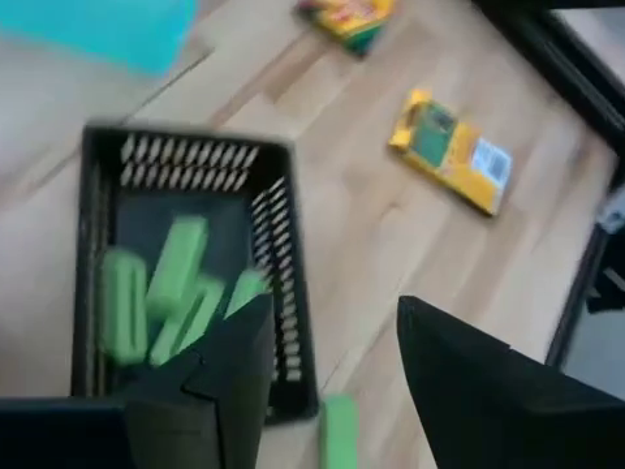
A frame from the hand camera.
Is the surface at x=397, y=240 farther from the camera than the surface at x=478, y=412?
Yes
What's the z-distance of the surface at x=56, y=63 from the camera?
260 millimetres
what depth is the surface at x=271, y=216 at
258 millimetres
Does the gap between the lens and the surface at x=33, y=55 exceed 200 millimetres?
Yes
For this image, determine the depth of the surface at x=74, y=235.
237 millimetres
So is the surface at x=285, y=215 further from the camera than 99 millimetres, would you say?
Yes
